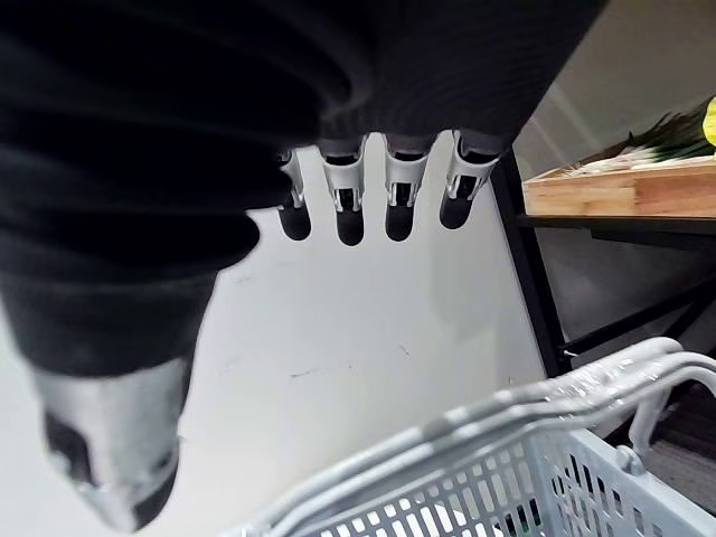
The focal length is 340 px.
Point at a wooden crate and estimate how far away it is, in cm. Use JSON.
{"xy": [679, 190], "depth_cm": 39.2}
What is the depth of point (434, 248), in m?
0.60
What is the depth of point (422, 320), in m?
0.61
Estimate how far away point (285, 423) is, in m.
0.54
